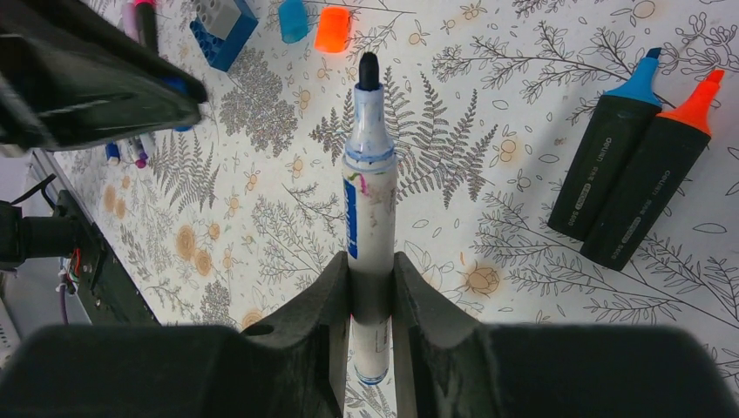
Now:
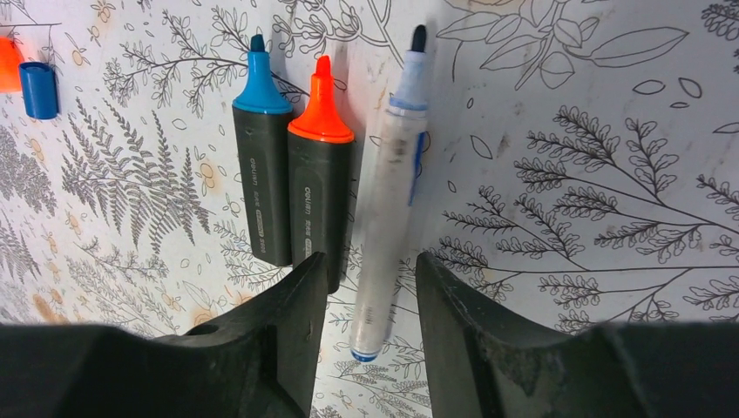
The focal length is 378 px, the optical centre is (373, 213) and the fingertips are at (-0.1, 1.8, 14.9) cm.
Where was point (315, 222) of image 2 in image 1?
[652, 202]
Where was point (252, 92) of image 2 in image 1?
[636, 85]
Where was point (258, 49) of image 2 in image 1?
[655, 56]
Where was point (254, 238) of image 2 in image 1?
[563, 209]
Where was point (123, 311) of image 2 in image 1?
[296, 259]
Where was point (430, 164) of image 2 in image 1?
out of view
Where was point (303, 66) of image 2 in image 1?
[678, 83]
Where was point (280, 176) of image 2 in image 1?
[621, 161]
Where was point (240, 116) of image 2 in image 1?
[615, 101]
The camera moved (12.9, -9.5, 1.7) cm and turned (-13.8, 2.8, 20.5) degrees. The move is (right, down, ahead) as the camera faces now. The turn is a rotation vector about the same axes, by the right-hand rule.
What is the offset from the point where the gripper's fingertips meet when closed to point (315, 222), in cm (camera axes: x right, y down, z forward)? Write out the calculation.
Match in image 1: (652, 202)
Lens distortion: small
Corrected for the turn = (652, 202) rotated by (13.8, -2.8, -20.5) degrees = (604, 13)
Disparity in x = 604 - 315 = 289 px
Pixels from centre = 604 - 373 = 231 px
Depth = (focal length · move right - pixels from centre · move ahead) / disparity = (378 · 12.9 - 231 · 1.7) / 289 = (4876.2 - 392.7) / 289 = 4483.5 / 289 = 15.5 cm
Right of the camera = (x - centre x) · depth / focal length = (315 - 373) · 15.5 / 378 = -2.4 cm
Down from the camera = (y - centre y) · depth / focal length = (222 - 213) · 15.5 / 378 = 0.4 cm
From the fingertips = (right, down, depth) - fingertips = (-2.4, 0.4, 15.5) - (-0.1, 1.8, 14.9) = (-2.3, -1.4, 0.6) cm
If I closed now, would that point be between the fingertips? maybe
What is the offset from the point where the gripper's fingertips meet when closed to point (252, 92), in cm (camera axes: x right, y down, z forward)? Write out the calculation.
Match in image 1: (636, 85)
Lens distortion: small
Corrected for the turn = (636, 85) rotated by (13.8, -2.8, -20.5) degrees = (562, -117)
Disparity in x = 562 - 252 = 310 px
Pixels from centre = 562 - 373 = 189 px
Depth = (focal length · move right - pixels from centre · move ahead) / disparity = (378 · 12.9 - 189 · 1.7) / 310 = (4876.2 - 321.3) / 310 = 4554.9 / 310 = 14.7 cm
Right of the camera = (x - centre x) · depth / focal length = (252 - 373) · 14.7 / 378 = -4.7 cm
Down from the camera = (y - centre y) · depth / focal length = (92 - 213) · 14.7 / 378 = -4.7 cm
From the fingertips = (right, down, depth) - fingertips = (-4.7, -4.7, 14.7) - (-0.1, 1.8, 14.9) = (-4.6, -6.5, -0.2) cm
If I closed now, would that point be between the fingertips? no
